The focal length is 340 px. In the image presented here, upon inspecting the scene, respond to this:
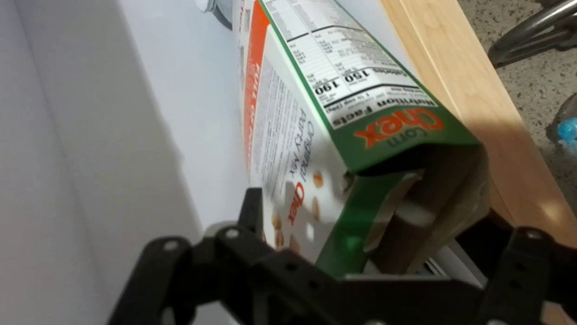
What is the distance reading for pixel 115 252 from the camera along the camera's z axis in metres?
0.408

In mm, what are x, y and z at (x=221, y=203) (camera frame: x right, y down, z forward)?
(-88, 54, 451)

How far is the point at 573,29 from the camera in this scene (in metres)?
0.617

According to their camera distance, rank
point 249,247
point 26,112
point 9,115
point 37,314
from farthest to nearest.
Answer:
point 26,112 → point 9,115 → point 37,314 → point 249,247

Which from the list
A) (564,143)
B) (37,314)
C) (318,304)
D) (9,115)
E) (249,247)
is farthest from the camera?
(564,143)

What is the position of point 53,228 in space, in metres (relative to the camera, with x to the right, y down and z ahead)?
(-0.220, 0.062, 0.322)

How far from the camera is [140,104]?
46.1 centimetres

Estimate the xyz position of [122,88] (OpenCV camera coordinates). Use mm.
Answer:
(-223, -100, 462)

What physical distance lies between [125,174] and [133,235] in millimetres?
77

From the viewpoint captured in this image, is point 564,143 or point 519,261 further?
point 564,143

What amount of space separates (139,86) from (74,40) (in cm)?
10.6

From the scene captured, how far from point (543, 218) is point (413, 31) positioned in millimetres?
157

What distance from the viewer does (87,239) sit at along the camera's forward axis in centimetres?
40.3

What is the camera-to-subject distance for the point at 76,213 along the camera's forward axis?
400 millimetres

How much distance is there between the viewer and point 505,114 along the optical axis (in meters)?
0.247

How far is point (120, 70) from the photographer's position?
0.467 metres

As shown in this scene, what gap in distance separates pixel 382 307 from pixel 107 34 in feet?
1.726

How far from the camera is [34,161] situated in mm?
329

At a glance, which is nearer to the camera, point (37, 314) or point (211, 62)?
point (37, 314)

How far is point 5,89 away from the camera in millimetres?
326

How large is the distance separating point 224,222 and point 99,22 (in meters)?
0.329

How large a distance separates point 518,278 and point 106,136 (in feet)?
1.524

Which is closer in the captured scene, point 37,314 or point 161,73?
point 37,314
